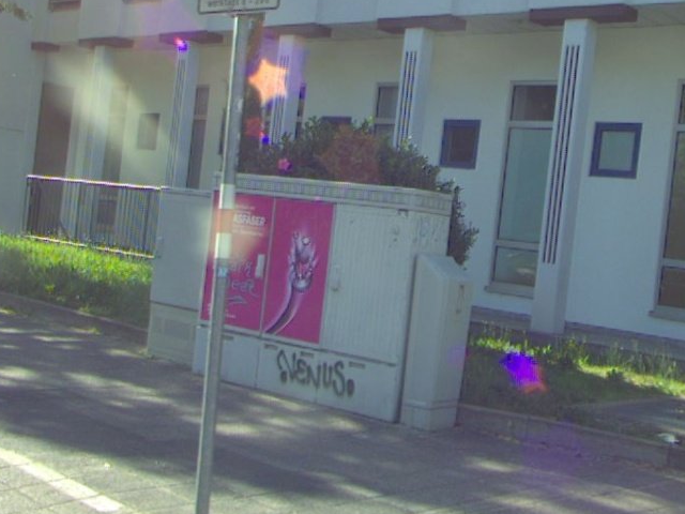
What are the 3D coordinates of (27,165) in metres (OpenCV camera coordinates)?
(-6.01, -1.69, 20.17)

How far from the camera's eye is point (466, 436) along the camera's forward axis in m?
7.41

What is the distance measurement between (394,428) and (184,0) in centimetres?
1116

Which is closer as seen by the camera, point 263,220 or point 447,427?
point 447,427

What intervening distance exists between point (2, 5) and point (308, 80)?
665cm

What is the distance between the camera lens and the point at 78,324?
10.6 meters

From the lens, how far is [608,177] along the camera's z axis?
13012 millimetres

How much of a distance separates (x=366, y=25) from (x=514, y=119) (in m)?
2.35

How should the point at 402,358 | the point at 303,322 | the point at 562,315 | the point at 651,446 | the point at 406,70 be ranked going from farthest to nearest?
the point at 406,70 > the point at 562,315 > the point at 303,322 > the point at 402,358 > the point at 651,446

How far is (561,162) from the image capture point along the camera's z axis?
1202cm

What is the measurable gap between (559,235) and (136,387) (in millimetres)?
5714

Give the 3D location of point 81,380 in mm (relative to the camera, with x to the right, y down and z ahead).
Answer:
(-1961, 900, 7993)

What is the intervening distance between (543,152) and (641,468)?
290 inches

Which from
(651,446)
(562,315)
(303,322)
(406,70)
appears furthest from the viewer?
(406,70)

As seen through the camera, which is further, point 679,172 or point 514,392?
point 679,172

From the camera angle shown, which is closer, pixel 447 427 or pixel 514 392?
pixel 447 427

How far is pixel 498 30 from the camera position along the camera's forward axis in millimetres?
13976

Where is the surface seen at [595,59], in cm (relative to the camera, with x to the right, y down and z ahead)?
(298, -223, 1237)

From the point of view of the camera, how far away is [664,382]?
9611 mm

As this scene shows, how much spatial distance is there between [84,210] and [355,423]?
40.2ft

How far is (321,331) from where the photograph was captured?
791 centimetres

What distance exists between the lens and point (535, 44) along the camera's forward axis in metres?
13.8

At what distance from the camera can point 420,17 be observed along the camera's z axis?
13.5 metres
